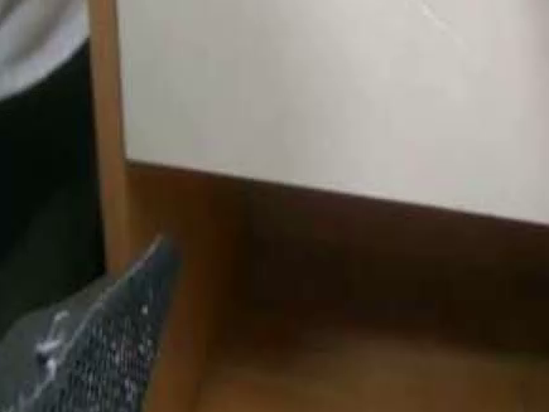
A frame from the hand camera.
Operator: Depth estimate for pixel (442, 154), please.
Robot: 28.1 cm
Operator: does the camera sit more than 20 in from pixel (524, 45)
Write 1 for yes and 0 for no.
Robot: 0
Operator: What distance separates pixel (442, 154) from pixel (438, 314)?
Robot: 31.0 cm
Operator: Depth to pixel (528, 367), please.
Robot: 52.2 cm
